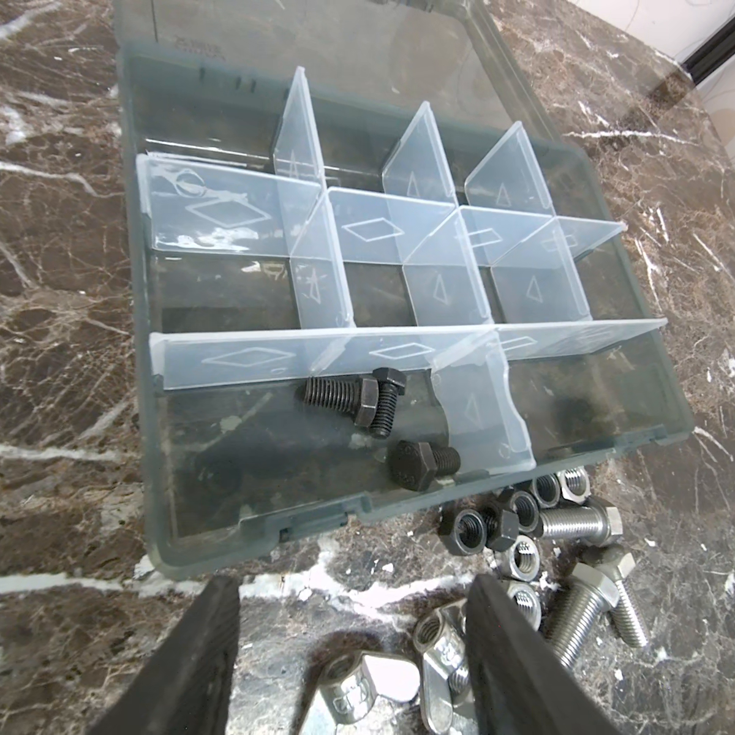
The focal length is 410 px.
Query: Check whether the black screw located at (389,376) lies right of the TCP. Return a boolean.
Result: true
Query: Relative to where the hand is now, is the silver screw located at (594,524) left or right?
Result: right
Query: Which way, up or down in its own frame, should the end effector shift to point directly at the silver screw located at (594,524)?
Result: down
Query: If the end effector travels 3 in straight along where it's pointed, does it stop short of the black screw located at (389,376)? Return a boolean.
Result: true
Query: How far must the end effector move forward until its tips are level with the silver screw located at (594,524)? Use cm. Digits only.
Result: 10.8
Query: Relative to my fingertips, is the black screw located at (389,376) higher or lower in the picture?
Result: higher
